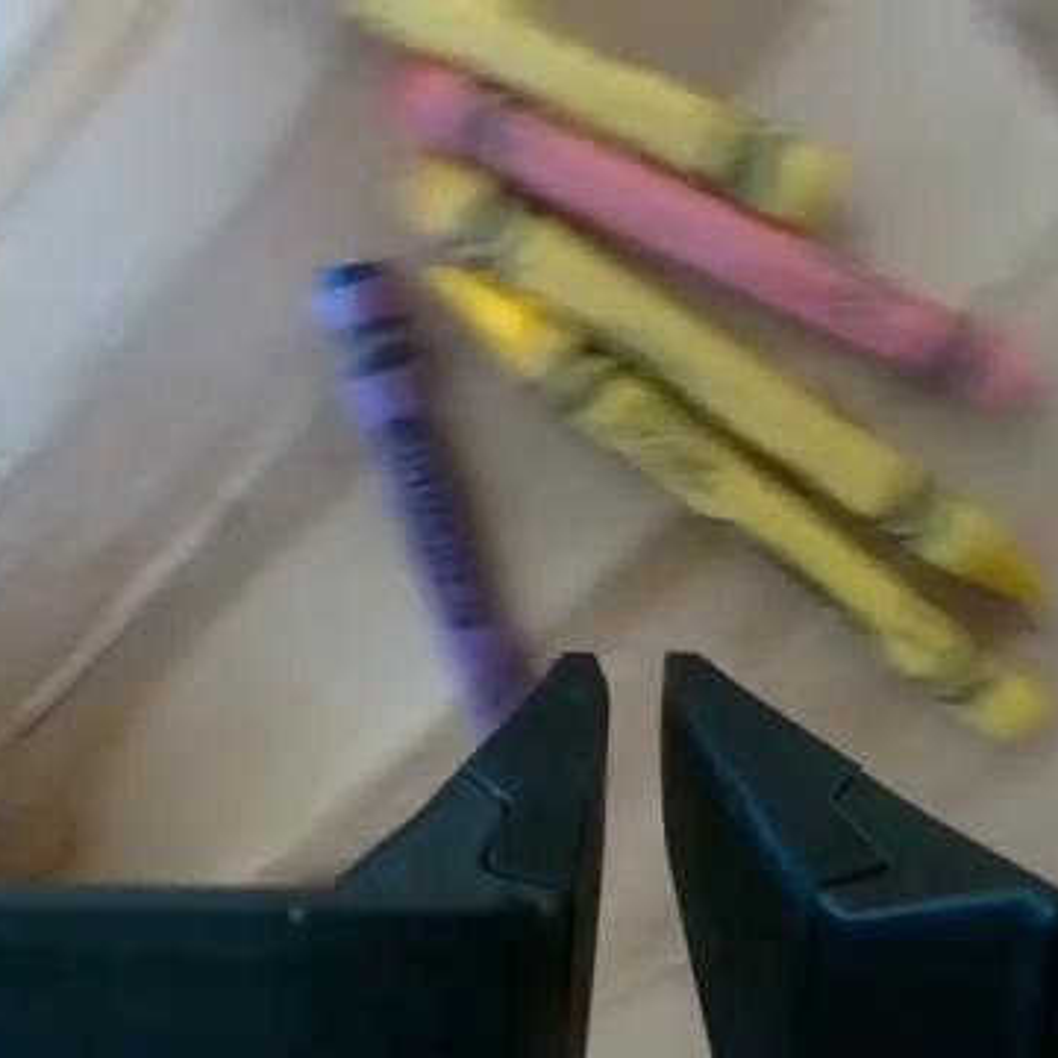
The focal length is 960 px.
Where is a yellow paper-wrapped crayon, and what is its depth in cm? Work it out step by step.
Position in the image: (609, 398)
Edge pixels: (440, 268), (1037, 727)
Size in pixels = √((1037 - 440)² + (727 - 268)²) = 753 px
Actual size ≈ 9.7 cm
Distance = focal length × actual size / size in pixels = 960 × 9.7 / 753 = 12.4 cm
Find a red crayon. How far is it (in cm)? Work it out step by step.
Position in the image: (465, 119)
Edge pixels: (399, 89), (1033, 391)
Size in pixels = √((1033 - 399)² + (391 - 89)²) = 702 px
Actual size ≈ 8.4 cm
Distance = focal length × actual size / size in pixels = 960 × 8.4 / 702 = 11.5 cm
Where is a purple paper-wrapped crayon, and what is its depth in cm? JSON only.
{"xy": [360, 307], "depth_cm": 11.8}
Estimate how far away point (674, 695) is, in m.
0.092
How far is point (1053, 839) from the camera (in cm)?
13.1
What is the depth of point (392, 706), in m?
0.137
